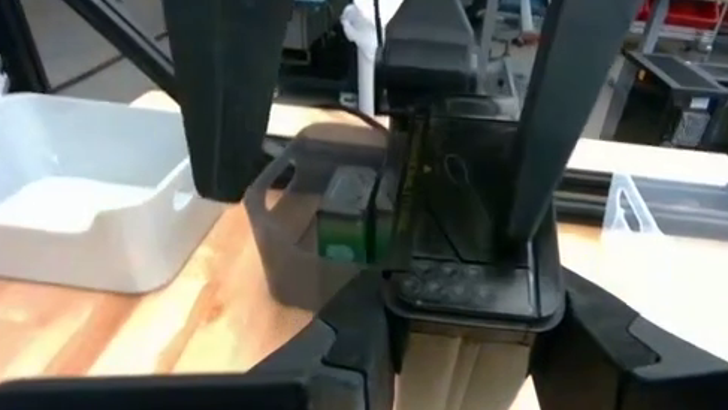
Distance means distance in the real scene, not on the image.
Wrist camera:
Pixel (295, 307) and pixel (522, 163) sit about 292 mm from each other.
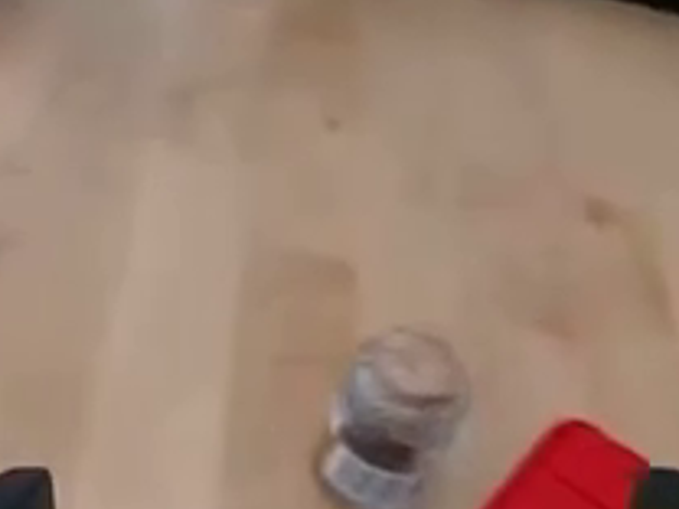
Pixel (233, 27) and pixel (670, 226) sit about 235 mm from each other.
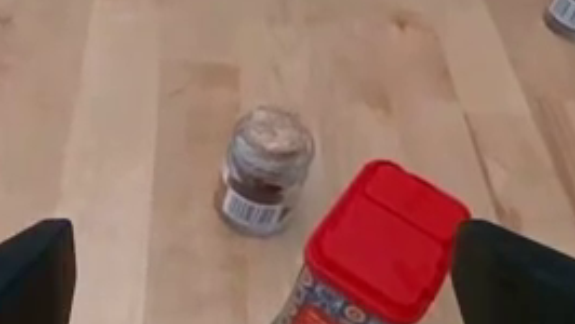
Pixel (197, 154) and pixel (247, 152) sit about 65 mm from each other.
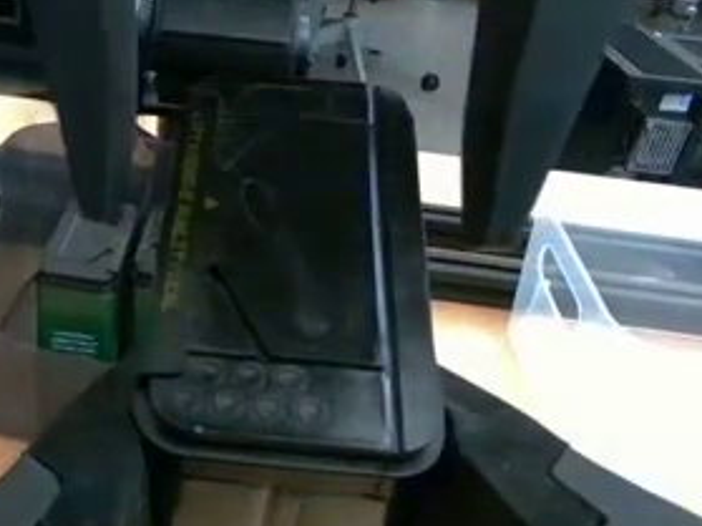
Pixel (693, 263) and pixel (597, 408) sit about 168 mm from each other.
